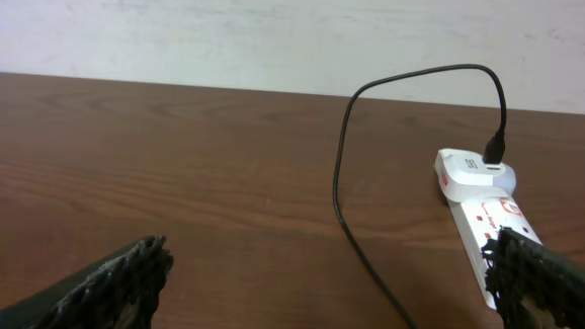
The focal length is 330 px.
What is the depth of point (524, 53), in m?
0.56
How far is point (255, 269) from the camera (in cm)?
28.3
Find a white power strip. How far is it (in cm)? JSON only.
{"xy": [478, 183], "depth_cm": 32.1}
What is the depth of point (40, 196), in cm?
35.8
